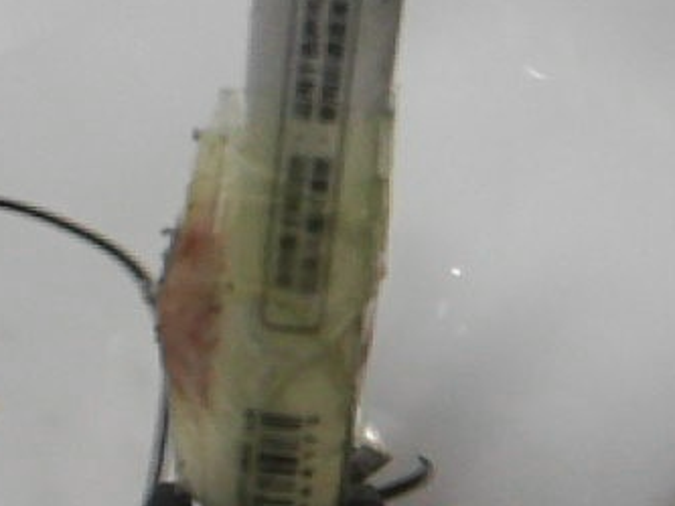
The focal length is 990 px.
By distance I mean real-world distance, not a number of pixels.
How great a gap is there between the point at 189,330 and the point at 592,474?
206 millimetres

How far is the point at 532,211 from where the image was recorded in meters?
0.31

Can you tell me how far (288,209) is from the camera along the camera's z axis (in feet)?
0.28

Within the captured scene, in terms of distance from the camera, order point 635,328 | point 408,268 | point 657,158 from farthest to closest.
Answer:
point 657,158 > point 635,328 > point 408,268

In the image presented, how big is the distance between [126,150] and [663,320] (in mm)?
180

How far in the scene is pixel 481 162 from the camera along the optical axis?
12.24 inches

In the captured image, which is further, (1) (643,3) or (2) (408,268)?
(1) (643,3)

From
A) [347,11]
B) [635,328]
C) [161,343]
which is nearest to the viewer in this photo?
[347,11]

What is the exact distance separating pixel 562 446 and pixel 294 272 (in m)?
0.21

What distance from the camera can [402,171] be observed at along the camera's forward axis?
29.2 centimetres

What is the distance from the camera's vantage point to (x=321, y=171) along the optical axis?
8.4 centimetres

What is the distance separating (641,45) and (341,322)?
0.33 m

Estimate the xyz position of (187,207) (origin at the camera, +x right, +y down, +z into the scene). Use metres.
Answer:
(-0.015, -0.005, 0.098)

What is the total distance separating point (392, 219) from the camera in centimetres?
28.2

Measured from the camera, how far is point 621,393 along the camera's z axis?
0.30 metres

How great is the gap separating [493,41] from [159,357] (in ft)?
0.58

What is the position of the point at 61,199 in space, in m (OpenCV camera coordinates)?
(-0.065, -0.013, 0.229)

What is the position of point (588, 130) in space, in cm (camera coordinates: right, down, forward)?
(8.5, -4.2, 34.7)

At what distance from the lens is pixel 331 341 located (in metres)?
0.09

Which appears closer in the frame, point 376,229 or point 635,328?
point 376,229

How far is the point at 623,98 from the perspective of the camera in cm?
36.7

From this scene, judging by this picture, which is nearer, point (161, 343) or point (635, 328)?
point (161, 343)

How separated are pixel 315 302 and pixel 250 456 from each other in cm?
1.6
